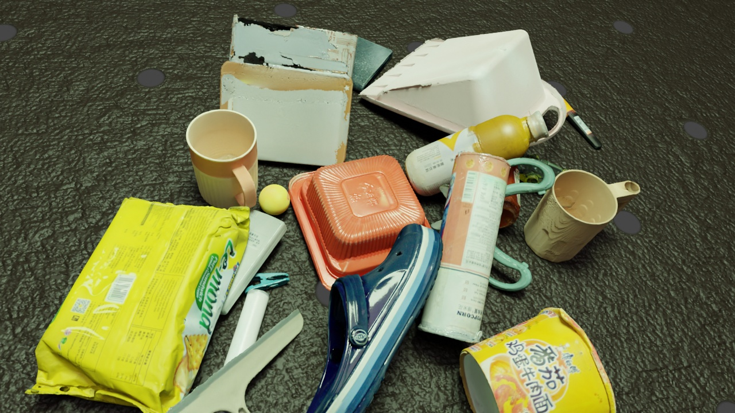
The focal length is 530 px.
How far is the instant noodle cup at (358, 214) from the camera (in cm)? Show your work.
Edge pixels: (303, 235), (415, 194)
True size across the line of sight ≈ 15.4 cm
Apparent size = √((415 − 303)² + (235 − 194)²) = 119 px
Depth = focal length × true size ÷ apparent size = 530 × 15.4 ÷ 119 = 68.6 cm
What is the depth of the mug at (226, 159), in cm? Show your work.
Edge pixels: (221, 109), (221, 208)
True size across the line of sight ≈ 12.5 cm
Apparent size = 208 − 109 = 99 px
Depth = focal length × true size ÷ apparent size = 530 × 12.5 ÷ 99 = 66.9 cm
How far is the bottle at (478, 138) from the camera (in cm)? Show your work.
Edge pixels: (408, 178), (544, 121)
True size across the line of sight ≈ 19.9 cm
Apparent size = √((544 − 408)² + (178 − 121)²) = 147 px
Depth = focal length × true size ÷ apparent size = 530 × 19.9 ÷ 147 = 71.7 cm
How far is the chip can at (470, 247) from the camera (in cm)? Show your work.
Edge pixels: (487, 154), (449, 337)
True size across the line of sight ≈ 22.1 cm
Apparent size = √((487 − 449)² + (337 − 154)²) = 187 px
Depth = focal length × true size ÷ apparent size = 530 × 22.1 ÷ 187 = 62.6 cm
